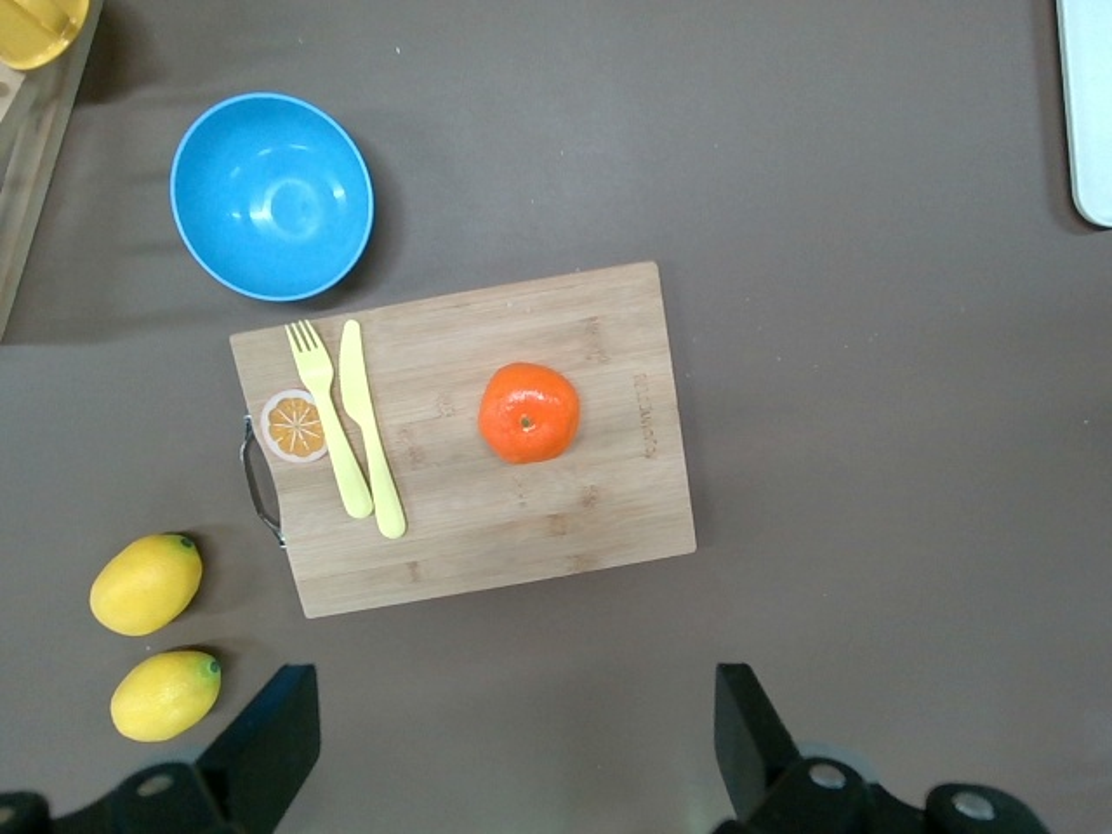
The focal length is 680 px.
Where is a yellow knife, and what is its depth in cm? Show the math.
Location: (353, 369)
Endpoints: (343, 328), (391, 536)
Size in the image = √((391 − 343)² + (536 − 328)²) = 213 px
Physical size ≈ 16.6 cm
Distance from the camera = focal length × physical size / size in the image = 680 × 16.6 / 213 = 53.0 cm
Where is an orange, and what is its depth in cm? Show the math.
Location: (530, 403)
Endpoints: (478, 413), (579, 413)
Size in the image = 579 − 478 = 101 px
Physical size ≈ 7.2 cm
Distance from the camera = focal length × physical size / size in the image = 680 × 7.2 / 101 = 48.5 cm
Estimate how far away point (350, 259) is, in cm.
46.0
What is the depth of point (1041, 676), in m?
0.605
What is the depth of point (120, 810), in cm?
9.8
